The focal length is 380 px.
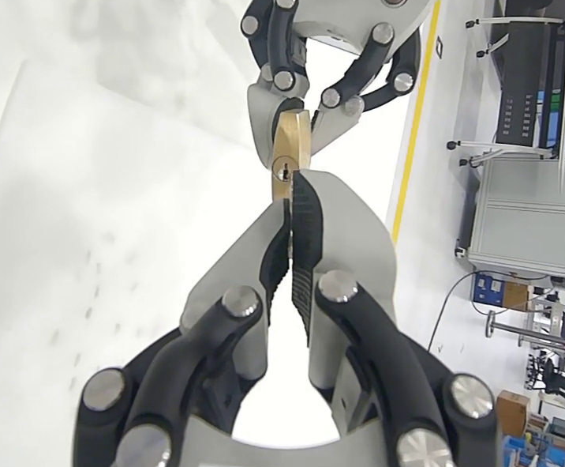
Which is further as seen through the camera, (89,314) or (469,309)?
(469,309)

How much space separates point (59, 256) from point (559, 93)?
3294 mm

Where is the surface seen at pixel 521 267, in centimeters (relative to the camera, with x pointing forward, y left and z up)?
(289.9, -184.9, -25.4)

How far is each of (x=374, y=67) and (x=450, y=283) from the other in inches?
129.49

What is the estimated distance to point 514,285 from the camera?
3.50 m

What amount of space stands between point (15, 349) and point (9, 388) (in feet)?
0.08

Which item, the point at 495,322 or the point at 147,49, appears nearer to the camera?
the point at 147,49

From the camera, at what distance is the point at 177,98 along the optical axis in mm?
277

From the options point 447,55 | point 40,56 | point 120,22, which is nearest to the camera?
point 40,56

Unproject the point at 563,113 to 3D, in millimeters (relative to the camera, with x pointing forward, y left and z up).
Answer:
(2421, -1903, 806)

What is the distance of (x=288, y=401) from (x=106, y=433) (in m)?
0.39

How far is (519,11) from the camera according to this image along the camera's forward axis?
3256 mm

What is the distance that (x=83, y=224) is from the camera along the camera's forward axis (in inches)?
9.38

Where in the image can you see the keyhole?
(284, 169)

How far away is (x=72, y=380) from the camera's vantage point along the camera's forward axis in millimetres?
245

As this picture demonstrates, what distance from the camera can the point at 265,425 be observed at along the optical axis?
398 mm

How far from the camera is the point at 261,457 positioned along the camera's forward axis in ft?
0.21

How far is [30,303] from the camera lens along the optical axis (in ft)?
0.73
